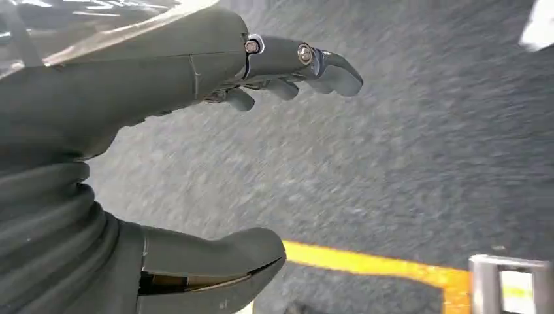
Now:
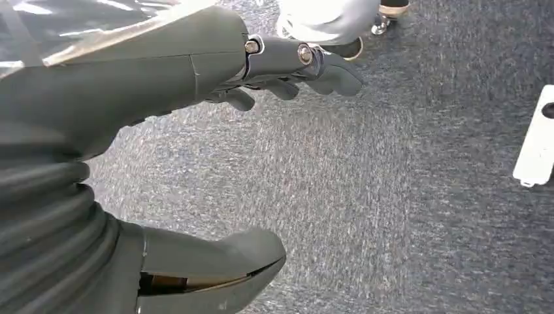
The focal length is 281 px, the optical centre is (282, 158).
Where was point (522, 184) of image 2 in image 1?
[535, 48]
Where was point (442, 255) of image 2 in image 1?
[451, 129]
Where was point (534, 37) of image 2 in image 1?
out of view
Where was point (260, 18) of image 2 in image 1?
out of view
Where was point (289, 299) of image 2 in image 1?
[310, 191]
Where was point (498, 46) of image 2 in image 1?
out of view
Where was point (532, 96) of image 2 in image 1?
out of view
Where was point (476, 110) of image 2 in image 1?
out of view
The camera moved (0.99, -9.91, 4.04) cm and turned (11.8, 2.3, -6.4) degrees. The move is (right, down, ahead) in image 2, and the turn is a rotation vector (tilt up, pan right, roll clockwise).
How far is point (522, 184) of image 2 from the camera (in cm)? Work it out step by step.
In image 1: (535, 48)
Lens distortion: small
Corrected for the turn = (535, 48) rotated by (-11.8, -2.3, 6.4) degrees = (511, 138)
Disparity in y = 138 - 184 = -46 px
Pixels from centre = 138 - 158 = -20 px
Depth = (focal length · move down - pixels from centre · move ahead) / disparity = (281 · (-9.91) - (-20) · 4.04) / (-46) = (-2784.71 - (-80.8)) / (-46) = -2703.91 / (-46) = 58.8 cm
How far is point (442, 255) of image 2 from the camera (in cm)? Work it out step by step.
In image 1: (451, 129)
Lens distortion: small
Corrected for the turn = (451, 129) rotated by (-11.8, -2.3, 6.4) degrees = (436, 205)
Disparity in y = 205 - 255 = -50 px
Pixels from centre = 205 - 158 = 47 px
Depth = (focal length · move down - pixels from centre · move ahead) / disparity = (281 · (-9.91) - 47 · 4.04) / (-50) = (-2784.71 - 189.88) / (-50) = -2974.59 / (-50) = 59.5 cm
